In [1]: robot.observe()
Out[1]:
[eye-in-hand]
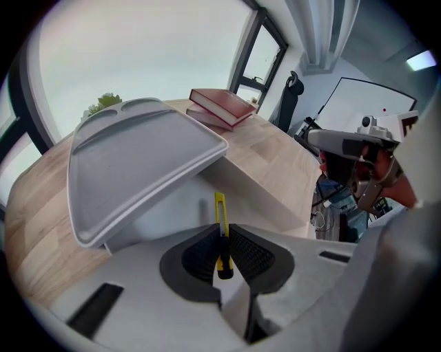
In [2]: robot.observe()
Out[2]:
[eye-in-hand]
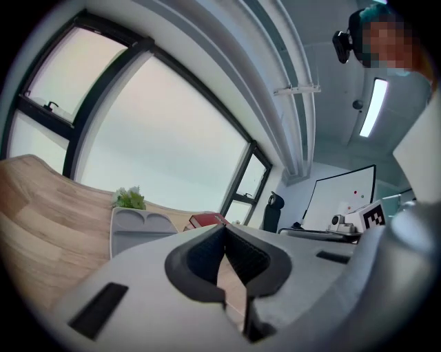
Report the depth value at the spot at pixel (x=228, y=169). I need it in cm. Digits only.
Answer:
137.6
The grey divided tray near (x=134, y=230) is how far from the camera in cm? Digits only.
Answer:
19.6
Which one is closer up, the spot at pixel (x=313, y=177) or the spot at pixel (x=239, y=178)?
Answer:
spot at pixel (x=239, y=178)
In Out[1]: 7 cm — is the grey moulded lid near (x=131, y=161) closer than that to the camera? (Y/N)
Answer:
N.
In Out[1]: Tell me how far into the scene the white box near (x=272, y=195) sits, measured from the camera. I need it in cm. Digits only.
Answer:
12.9
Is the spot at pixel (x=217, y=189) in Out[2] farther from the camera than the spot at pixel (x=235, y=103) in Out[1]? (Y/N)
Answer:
Y.
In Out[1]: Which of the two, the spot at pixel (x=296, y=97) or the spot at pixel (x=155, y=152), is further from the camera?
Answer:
spot at pixel (x=296, y=97)
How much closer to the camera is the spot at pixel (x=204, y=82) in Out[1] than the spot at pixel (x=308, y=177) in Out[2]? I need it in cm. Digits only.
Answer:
147.1
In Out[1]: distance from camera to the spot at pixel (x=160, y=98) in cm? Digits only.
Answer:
62.8
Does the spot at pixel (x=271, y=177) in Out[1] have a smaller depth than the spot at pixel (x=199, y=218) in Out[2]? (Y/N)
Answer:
Y.
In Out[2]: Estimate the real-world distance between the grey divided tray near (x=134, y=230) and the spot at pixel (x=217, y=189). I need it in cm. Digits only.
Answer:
114.1
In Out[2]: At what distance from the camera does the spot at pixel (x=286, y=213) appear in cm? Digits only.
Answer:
232.5
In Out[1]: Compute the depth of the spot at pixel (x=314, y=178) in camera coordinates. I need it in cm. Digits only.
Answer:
31.5
